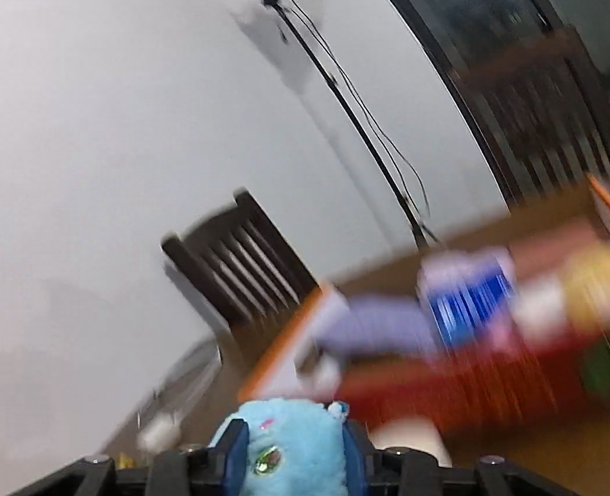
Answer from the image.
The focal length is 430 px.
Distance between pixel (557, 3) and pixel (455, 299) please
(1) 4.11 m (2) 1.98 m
2
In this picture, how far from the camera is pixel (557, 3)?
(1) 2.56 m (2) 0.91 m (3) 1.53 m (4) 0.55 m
3
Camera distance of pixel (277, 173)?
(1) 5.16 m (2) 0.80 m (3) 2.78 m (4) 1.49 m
4
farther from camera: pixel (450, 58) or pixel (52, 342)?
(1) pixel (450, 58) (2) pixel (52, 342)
1
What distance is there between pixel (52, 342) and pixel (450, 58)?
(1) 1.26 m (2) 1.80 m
2
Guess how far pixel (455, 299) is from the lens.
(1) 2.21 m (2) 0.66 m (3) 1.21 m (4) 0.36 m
4
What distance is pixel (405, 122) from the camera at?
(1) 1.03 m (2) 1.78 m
2
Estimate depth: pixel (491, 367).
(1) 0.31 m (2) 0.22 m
2
